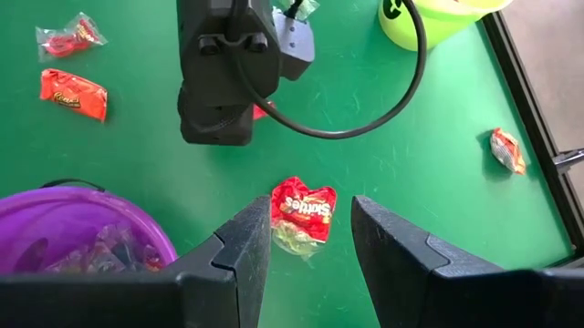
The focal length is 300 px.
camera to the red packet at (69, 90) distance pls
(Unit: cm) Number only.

33.0

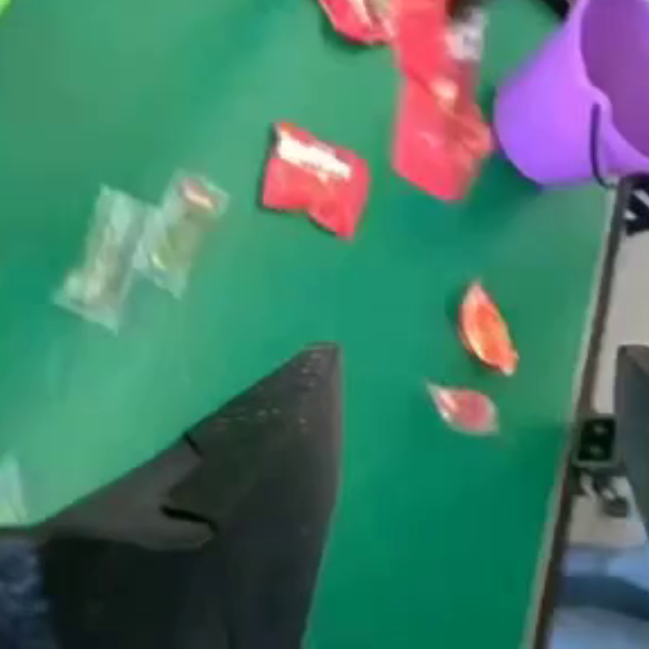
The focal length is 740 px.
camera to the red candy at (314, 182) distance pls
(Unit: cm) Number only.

53.0

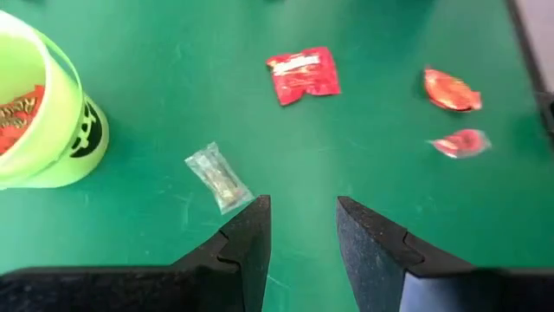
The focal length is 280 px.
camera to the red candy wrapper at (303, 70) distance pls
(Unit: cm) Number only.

34.0

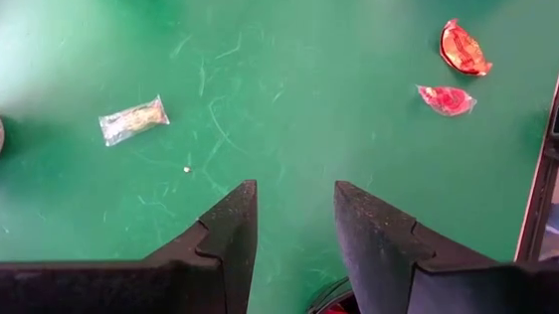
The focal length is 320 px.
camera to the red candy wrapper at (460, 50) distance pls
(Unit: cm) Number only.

38.3

